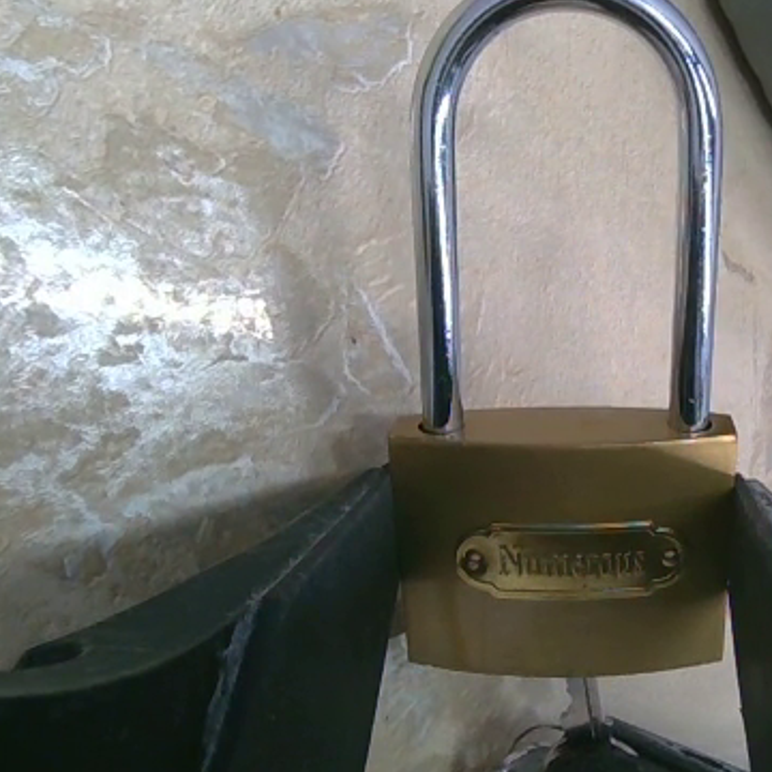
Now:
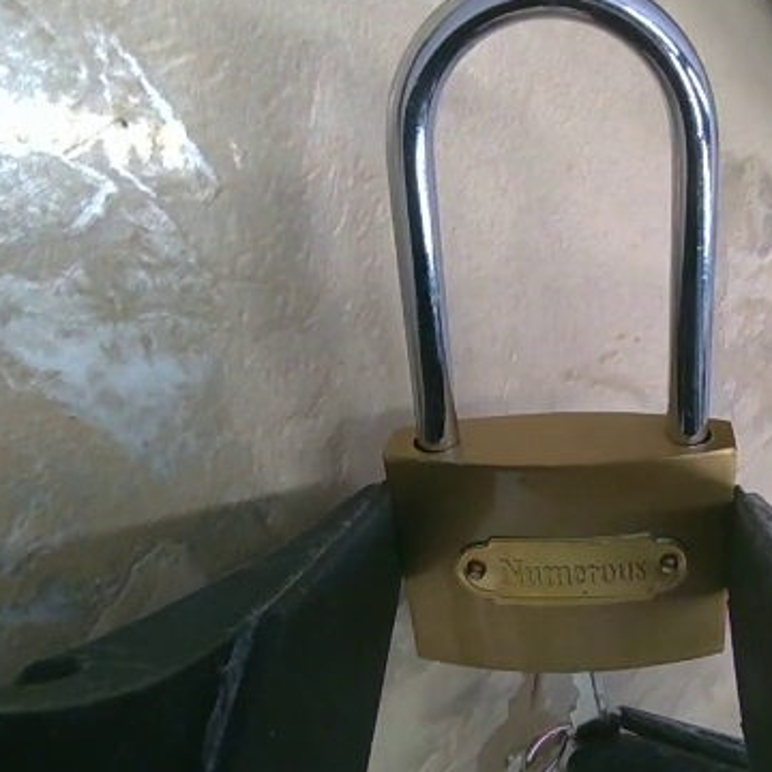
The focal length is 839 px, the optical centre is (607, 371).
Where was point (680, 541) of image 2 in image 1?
moved
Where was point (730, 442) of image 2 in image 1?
moved
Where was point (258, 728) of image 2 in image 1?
on the gripper
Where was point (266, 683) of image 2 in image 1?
on the gripper
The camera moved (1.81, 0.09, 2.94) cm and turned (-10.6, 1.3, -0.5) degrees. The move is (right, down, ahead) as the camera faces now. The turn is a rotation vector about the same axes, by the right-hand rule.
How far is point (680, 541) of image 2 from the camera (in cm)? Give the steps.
Match in image 1: it moved, so can't triangulate
Depth by eye ≈ 13.9 cm
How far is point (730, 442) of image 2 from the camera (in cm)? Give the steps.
Match in image 1: it moved, so can't triangulate
Depth by eye ≈ 13.5 cm
